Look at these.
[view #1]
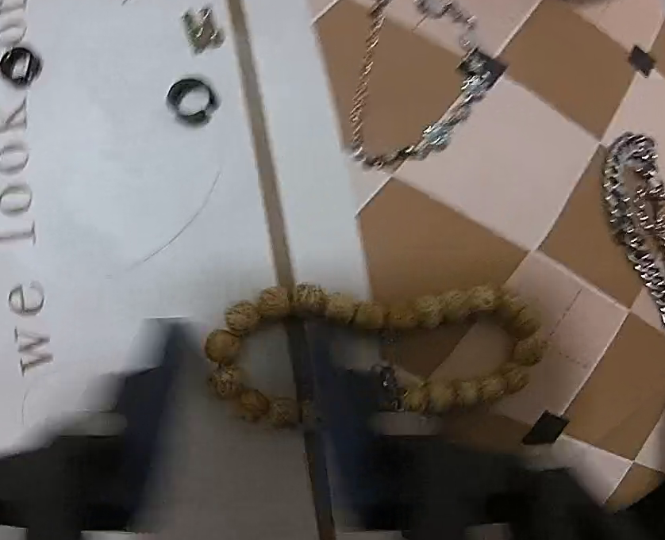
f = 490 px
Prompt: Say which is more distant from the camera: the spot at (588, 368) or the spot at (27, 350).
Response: spot at (588, 368)

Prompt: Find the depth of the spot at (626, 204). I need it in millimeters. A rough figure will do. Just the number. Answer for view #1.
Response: 156

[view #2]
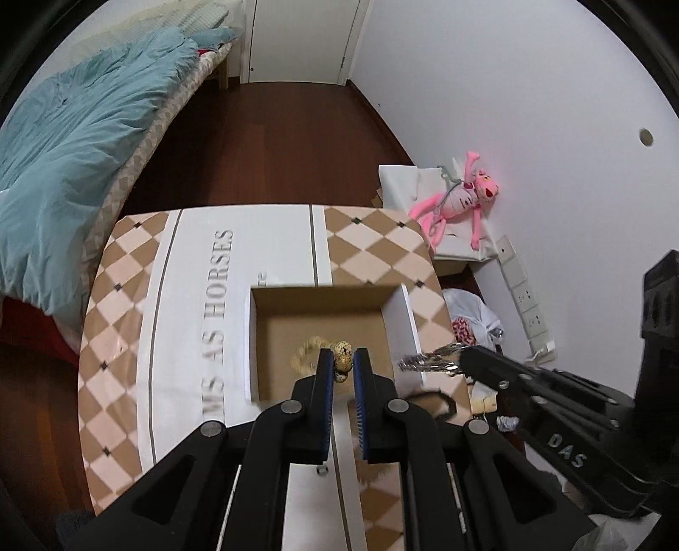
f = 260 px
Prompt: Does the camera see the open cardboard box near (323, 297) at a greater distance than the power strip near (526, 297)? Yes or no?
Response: No.

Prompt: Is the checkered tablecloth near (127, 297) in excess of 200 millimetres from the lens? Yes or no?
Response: Yes.

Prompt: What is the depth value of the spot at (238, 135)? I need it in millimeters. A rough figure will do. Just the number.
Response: 1195

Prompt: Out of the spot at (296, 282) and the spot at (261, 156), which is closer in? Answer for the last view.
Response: spot at (296, 282)

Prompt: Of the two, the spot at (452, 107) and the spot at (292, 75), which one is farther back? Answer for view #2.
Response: spot at (292, 75)

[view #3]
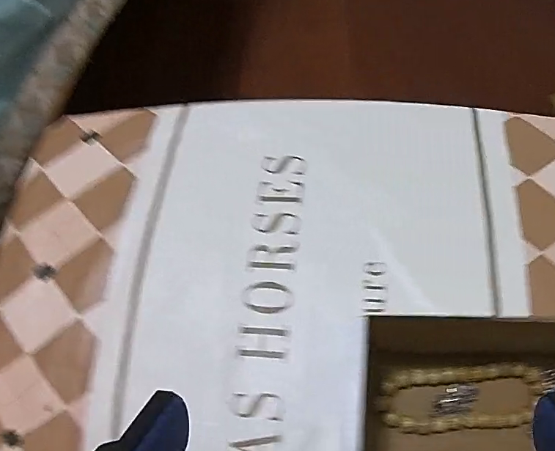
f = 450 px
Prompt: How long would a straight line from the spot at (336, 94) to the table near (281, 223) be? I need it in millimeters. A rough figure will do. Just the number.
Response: 726

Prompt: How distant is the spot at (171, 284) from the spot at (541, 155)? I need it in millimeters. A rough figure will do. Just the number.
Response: 280

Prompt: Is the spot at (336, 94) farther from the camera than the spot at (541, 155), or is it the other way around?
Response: spot at (336, 94)

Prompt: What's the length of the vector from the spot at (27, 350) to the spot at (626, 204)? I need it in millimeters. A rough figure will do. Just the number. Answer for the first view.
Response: 205

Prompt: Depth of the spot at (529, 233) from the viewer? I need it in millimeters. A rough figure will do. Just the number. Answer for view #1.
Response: 147

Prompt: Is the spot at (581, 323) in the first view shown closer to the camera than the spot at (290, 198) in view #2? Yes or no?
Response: Yes.

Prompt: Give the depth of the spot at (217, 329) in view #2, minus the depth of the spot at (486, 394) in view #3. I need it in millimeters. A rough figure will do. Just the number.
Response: 81

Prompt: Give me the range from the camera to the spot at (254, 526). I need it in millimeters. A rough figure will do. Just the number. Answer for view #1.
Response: 131

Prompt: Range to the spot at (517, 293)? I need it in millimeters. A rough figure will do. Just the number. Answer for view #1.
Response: 146

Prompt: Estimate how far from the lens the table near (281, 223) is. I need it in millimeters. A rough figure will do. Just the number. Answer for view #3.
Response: 293

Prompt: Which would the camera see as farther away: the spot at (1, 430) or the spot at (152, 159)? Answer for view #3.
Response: spot at (152, 159)

